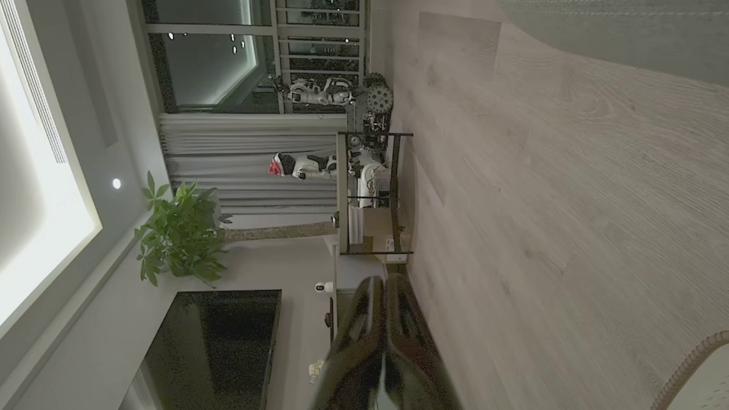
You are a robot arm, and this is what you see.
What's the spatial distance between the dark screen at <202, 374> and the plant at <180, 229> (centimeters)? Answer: Around 123.4 centimeters.
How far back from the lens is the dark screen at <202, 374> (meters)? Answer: Around 2.281 meters.
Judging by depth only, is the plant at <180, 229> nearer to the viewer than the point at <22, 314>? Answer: No.
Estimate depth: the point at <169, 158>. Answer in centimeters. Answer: Around 404.2 centimeters.
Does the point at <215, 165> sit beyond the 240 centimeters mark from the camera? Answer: Yes.
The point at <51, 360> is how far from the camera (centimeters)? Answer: Around 248.1 centimeters.
